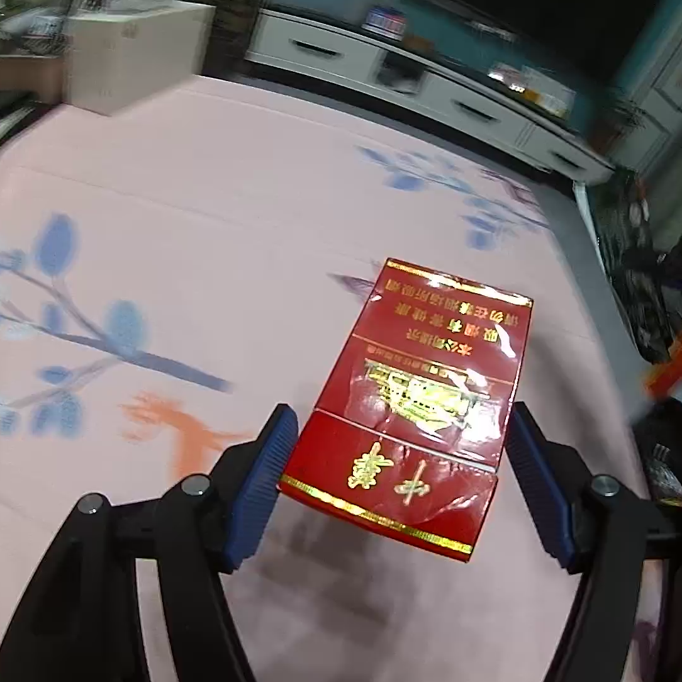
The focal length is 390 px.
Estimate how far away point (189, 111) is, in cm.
36.2
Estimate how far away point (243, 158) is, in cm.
33.7
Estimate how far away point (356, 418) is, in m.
0.110
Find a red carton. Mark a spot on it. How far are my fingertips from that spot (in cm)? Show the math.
Where the fingertips would meet: at (398, 414), depth ≈ 13.1 cm
Red carton: at (414, 404), depth ≈ 11.2 cm
Forward = object depth − fingertip depth = 11.2 − 13.1 = -1.9 cm
Right of the fingertips ≈ 0.5 cm
Down from the fingertips ≈ -0.8 cm
Total distance = √(forward² + right² + down²) = √((-1.9)² + 0.5² + (-0.8)²) = 2.1 cm
